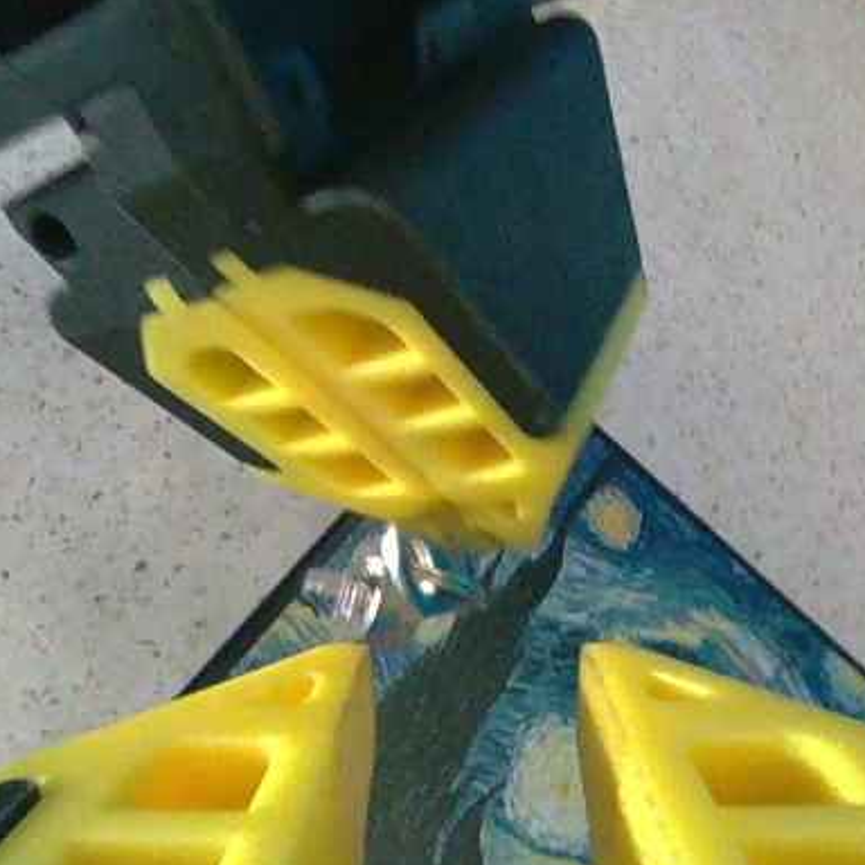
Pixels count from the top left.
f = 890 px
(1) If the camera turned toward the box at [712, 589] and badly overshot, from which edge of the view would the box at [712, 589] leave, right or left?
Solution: left
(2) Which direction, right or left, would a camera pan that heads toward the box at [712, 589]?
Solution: right
